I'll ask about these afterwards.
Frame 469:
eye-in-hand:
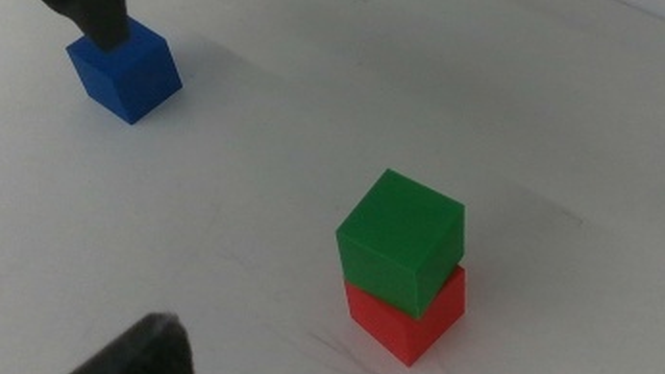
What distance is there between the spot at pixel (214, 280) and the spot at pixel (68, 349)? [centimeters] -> Roughly 9.4cm.
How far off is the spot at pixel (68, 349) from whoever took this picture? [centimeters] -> Roughly 54.3cm.
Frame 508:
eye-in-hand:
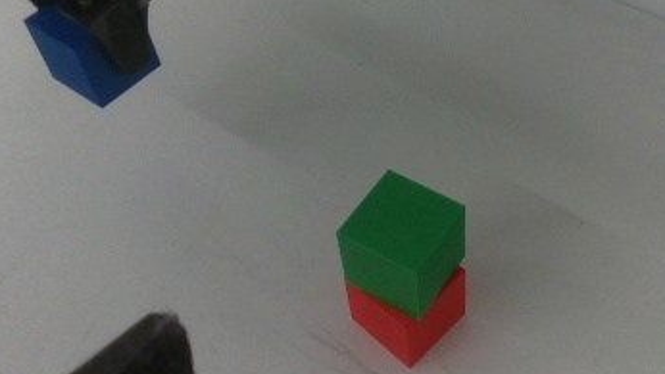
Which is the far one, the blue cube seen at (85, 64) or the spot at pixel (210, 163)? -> The spot at pixel (210, 163).
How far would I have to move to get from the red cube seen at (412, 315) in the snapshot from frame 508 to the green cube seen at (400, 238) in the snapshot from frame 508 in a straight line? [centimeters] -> Roughly 5.3cm.
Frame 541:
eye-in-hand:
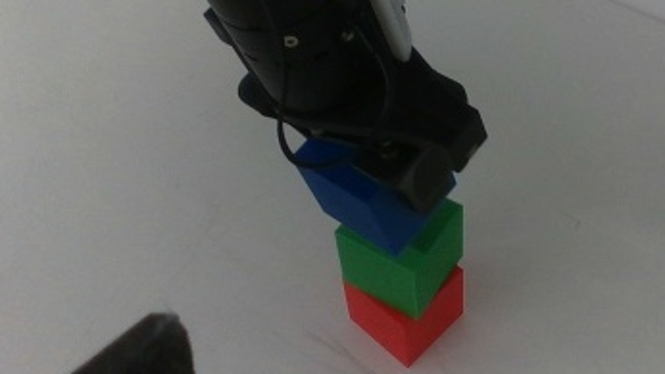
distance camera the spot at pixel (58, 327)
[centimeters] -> Roughly 55.3cm.
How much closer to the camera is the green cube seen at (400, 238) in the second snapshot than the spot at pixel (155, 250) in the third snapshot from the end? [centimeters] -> 12.7cm.
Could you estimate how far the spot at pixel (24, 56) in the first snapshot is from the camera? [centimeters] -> Roughly 70.5cm.
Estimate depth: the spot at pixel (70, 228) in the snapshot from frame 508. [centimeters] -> Roughly 59.8cm.
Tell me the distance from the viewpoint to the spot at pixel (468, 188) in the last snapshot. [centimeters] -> Roughly 59.1cm.
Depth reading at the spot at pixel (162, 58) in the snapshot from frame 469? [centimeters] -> Roughly 63.3cm.
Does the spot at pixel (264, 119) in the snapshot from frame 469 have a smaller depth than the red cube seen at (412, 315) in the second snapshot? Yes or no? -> No.
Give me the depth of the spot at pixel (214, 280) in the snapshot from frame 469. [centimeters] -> Roughly 56.2cm.
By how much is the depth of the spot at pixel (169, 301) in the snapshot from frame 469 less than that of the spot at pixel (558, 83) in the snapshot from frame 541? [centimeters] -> 8.9cm.
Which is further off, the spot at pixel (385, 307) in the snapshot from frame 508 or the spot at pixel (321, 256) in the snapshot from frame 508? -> The spot at pixel (321, 256) in the snapshot from frame 508.
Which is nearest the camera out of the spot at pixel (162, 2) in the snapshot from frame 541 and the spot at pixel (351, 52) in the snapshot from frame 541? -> The spot at pixel (351, 52) in the snapshot from frame 541.
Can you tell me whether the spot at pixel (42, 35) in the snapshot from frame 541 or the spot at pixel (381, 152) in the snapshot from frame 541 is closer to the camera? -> The spot at pixel (381, 152) in the snapshot from frame 541.
